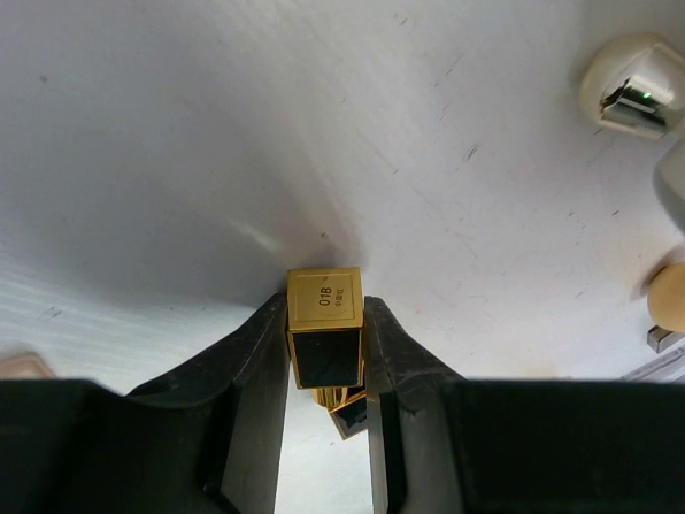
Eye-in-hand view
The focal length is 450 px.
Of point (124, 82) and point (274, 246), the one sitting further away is point (274, 246).
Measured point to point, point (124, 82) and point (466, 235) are 12.4 cm apart.
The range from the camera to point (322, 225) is 13.4 cm.
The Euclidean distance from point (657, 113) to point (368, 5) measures 8.7 cm.
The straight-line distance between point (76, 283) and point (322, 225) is 6.6 cm.
